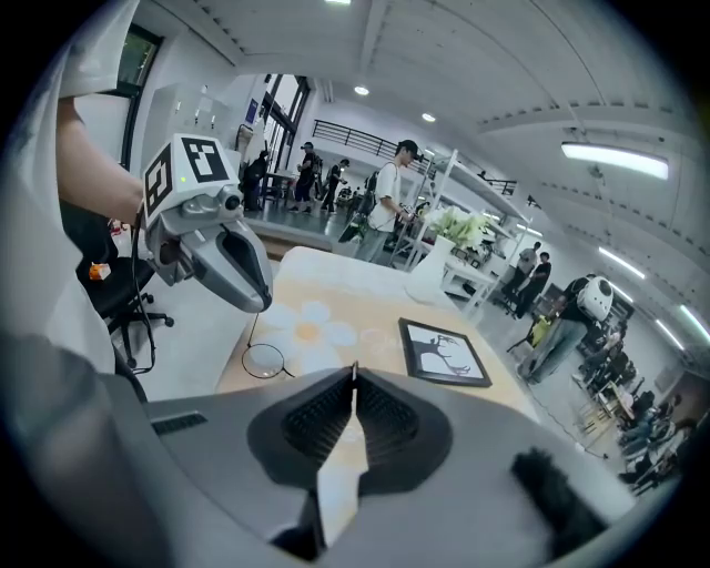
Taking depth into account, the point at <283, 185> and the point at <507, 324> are 575.5 centimeters apart.
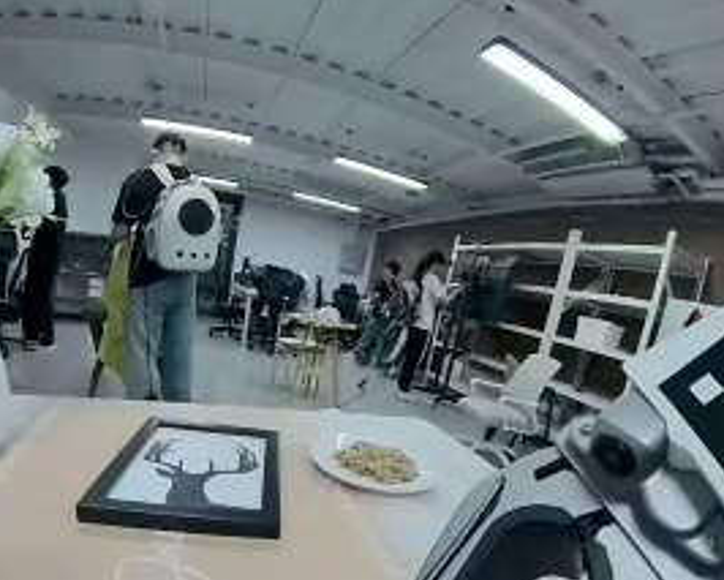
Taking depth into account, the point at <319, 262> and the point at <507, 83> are 328.5 centimeters apart.
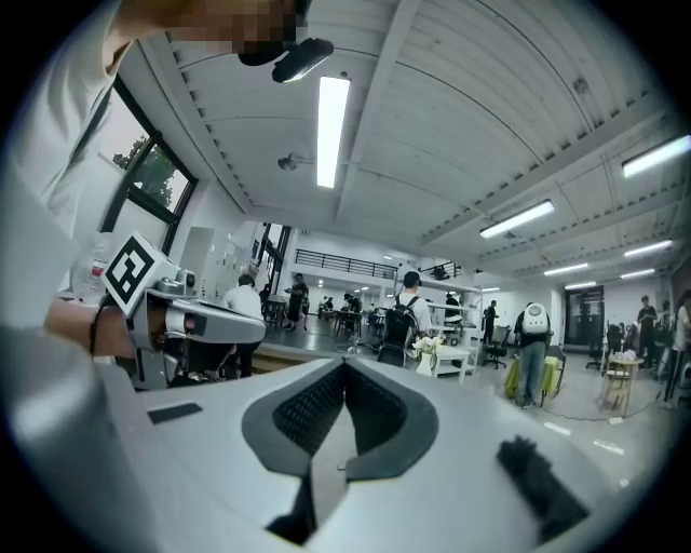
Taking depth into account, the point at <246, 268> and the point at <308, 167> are 213.1 centimeters apart.
